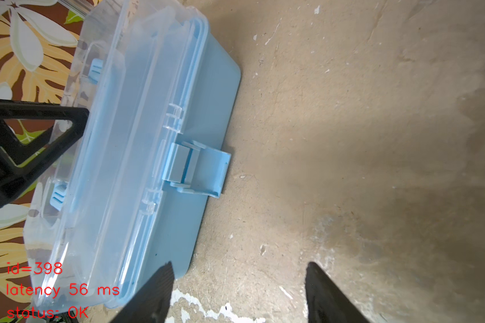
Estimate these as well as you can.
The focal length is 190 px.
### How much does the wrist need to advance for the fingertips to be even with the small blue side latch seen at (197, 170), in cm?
10.7

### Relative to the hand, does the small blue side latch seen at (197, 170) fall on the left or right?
left

